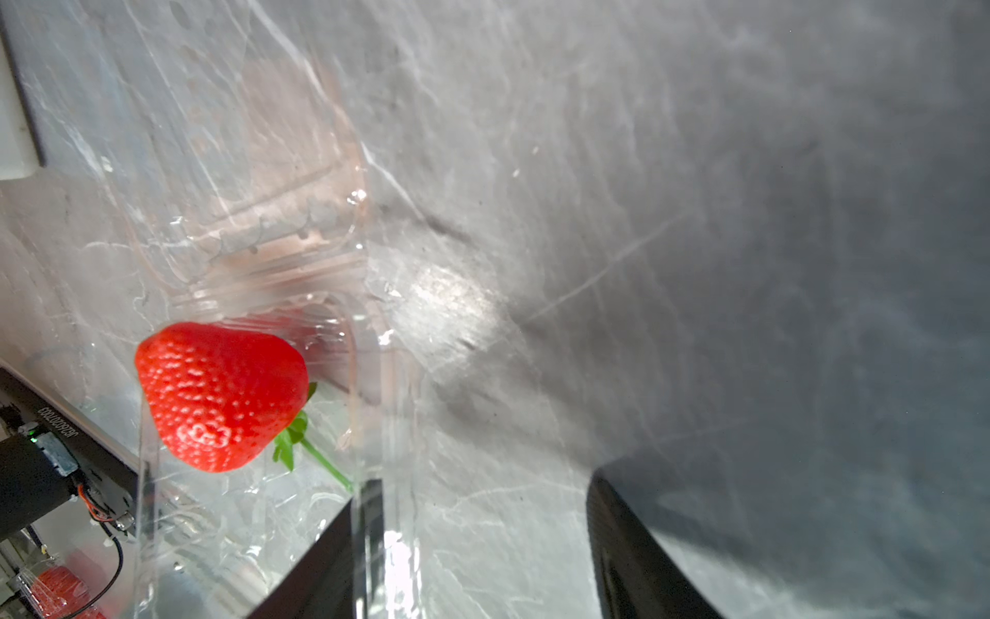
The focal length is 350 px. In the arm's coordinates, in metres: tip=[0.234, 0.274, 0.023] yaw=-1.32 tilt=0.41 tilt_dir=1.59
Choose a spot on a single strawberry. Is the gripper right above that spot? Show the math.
Single strawberry: at (223, 396)
Spot straight below the gripper: (503, 466)
Offset right in the picture ~ -0.075 m
Offset up in the picture ~ 0.022 m
Picture right, in the arm's axes = (cos(yaw), sin(yaw)) = (cos(-1.32), sin(-1.32)) = (0.248, -0.969)
Picture up, in the arm's axes = (-sin(yaw), cos(yaw)) = (0.969, 0.248)
Move = offset right * picture right + offset up * picture up = -0.075 * (0.248, -0.969) + 0.022 * (0.969, 0.248) = (0.003, 0.078) m
Target = tip + move = (0.234, 0.274) + (0.003, 0.078) = (0.237, 0.352) m
Distance to move = sqrt(0.003**2 + 0.078**2) = 0.078 m
Lined up (within 0.02 m)? 0.078 >= 0.02, so no
